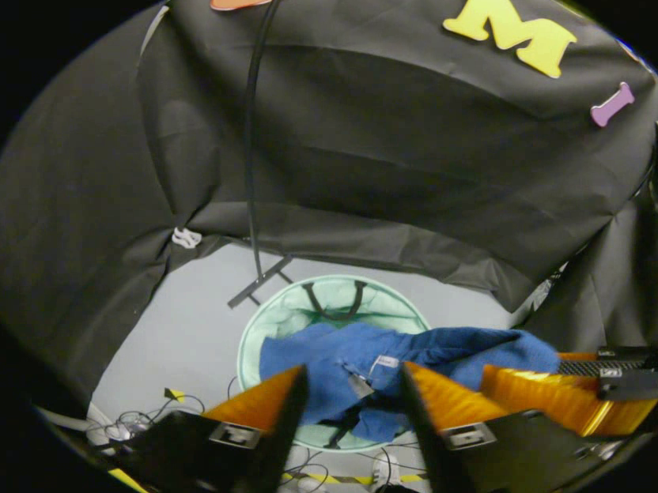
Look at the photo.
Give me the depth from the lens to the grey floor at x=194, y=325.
766 millimetres.
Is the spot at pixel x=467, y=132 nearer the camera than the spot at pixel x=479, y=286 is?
Yes.
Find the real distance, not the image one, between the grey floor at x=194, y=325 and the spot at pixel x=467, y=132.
1052 millimetres.
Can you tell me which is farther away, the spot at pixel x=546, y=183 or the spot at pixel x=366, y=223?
The spot at pixel x=366, y=223.
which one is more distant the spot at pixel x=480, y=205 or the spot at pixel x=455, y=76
The spot at pixel x=480, y=205.
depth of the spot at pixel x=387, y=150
576 millimetres.
